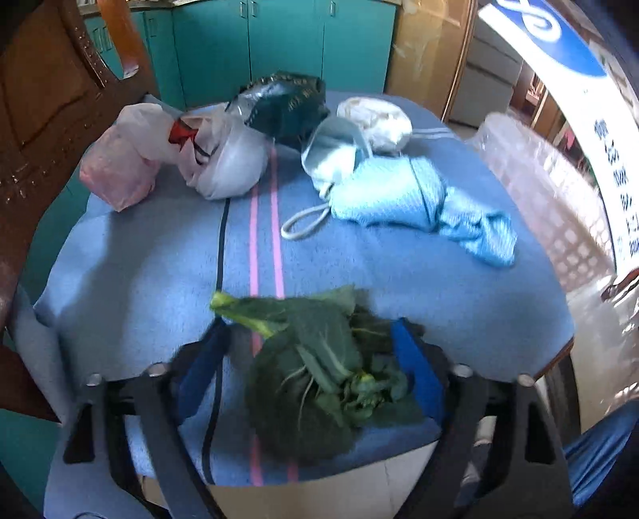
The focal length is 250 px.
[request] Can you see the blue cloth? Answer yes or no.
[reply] yes
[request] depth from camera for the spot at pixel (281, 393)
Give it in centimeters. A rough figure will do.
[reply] 9
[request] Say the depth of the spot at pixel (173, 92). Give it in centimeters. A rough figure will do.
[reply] 95
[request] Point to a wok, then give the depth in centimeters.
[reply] not in frame
